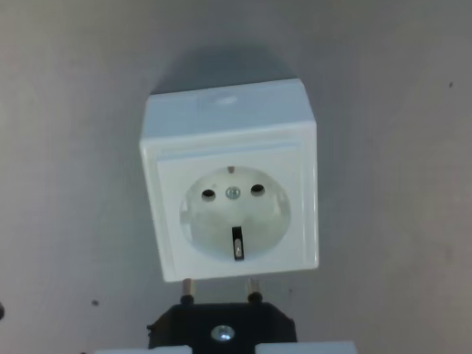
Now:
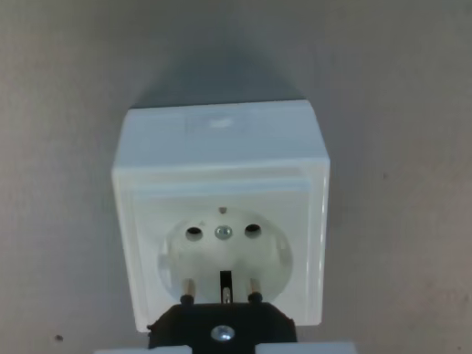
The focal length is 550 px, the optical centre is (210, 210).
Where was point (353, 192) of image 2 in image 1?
[344, 158]
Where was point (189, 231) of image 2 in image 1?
[204, 193]
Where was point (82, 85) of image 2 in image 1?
[108, 77]
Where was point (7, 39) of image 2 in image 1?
[44, 41]
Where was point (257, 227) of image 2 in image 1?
[261, 187]
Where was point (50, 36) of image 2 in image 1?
[80, 37]
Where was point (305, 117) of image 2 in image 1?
[296, 91]
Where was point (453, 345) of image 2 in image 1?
[443, 293]
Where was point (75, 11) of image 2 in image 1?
[100, 14]
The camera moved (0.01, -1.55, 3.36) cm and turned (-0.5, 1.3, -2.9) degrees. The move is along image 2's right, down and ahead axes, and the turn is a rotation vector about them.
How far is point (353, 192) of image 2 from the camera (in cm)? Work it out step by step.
Match in image 1: (344, 158)
Lens distortion: small
Corrected for the turn = (344, 158) rotated by (0.5, -1.3, 2.9) degrees = (334, 160)
Parallax in y = 160 - 192 = -32 px
Pixels from centre = 160 - 210 = -50 px
Depth = (focal length × move down - pixels from centre × move ahead) / parallax = (550 × (-1.55) - (-50) × 3.36) / (-32) = (-852.5 - (-168)) / (-32) = -684.5 / (-32) = 21.4 cm
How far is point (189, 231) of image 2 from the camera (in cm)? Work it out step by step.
Match in image 1: (204, 193)
Lens distortion: small
Corrected for the turn = (204, 193) rotated by (0.5, -1.3, 2.9) degrees = (193, 188)
Parallax in y = 188 - 231 = -43 px
Pixels from centre = 188 - 210 = -22 px
Depth = (focal length × move down - pixels from centre × move ahead) / parallax = (550 × (-1.55) - (-22) × 3.36) / (-43) = (-852.5 - (-73.92)) / (-43) = -778.58 / (-43) = 18.1 cm
